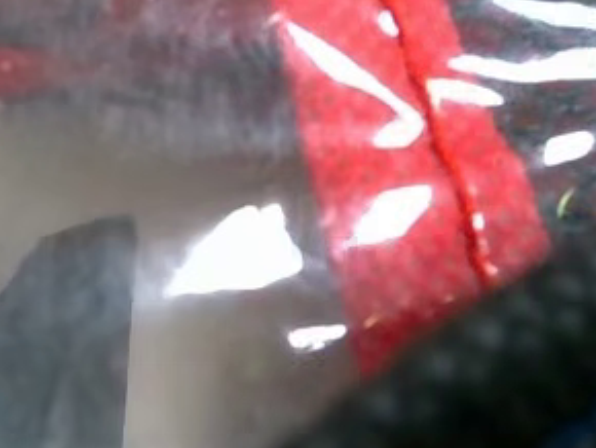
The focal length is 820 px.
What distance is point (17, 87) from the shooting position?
5.92 inches

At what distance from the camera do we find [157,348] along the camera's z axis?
124 mm

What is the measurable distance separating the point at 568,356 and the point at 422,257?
4.0 centimetres

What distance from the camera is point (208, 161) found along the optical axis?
139 mm

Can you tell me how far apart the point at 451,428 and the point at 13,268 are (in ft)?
0.26

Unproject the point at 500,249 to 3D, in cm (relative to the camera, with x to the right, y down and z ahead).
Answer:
(3.1, 0.4, 12.8)

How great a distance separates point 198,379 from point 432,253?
4.1 centimetres

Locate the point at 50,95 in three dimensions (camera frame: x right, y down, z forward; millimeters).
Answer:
(-47, -24, 150)

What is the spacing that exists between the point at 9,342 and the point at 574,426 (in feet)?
0.27

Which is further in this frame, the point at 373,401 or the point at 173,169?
the point at 173,169

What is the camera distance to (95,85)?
0.489 ft

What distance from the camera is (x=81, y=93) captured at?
0.15m

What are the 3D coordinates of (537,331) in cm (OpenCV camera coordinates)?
(2.7, 1.2, 9.5)

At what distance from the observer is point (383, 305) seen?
4.94 inches

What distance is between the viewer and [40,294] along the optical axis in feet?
0.43

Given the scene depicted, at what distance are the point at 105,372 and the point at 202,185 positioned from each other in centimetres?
3.5

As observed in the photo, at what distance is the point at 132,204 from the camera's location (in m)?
0.14

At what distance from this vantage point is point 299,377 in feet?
0.40

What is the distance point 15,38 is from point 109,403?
78 millimetres
